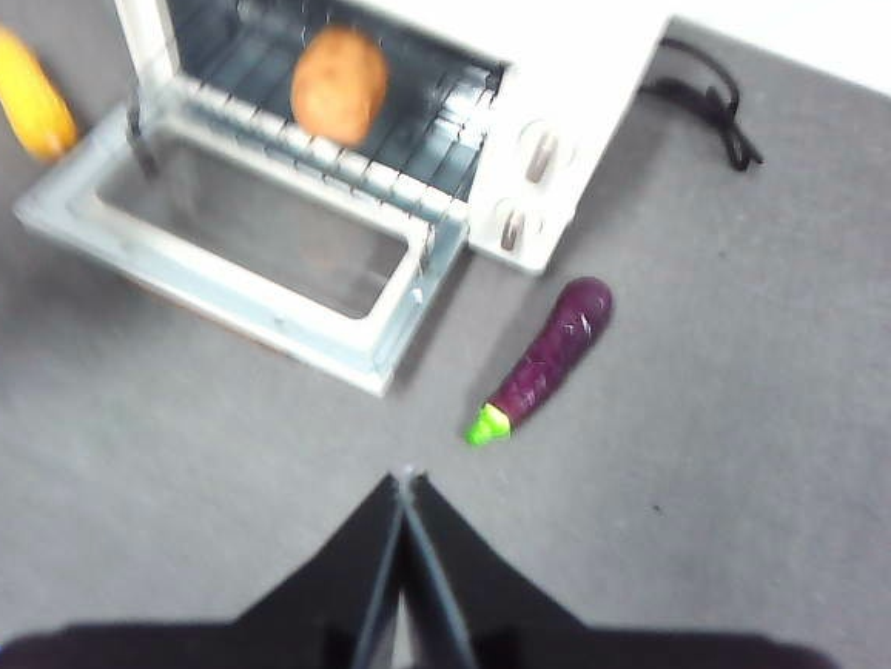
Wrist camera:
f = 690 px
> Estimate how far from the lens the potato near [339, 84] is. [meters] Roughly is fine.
About 0.47 meters.
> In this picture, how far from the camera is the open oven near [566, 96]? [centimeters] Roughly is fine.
It's 40 centimeters away.
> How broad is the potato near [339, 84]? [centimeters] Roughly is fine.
Somewhere near 7 centimeters.
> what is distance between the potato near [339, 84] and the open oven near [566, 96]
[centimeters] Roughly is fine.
I get 15 centimeters.
